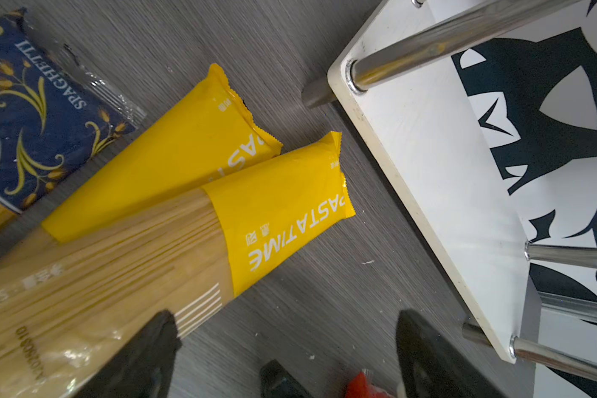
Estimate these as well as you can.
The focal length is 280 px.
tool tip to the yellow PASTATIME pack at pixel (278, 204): 0.130 m
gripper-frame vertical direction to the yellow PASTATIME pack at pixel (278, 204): down
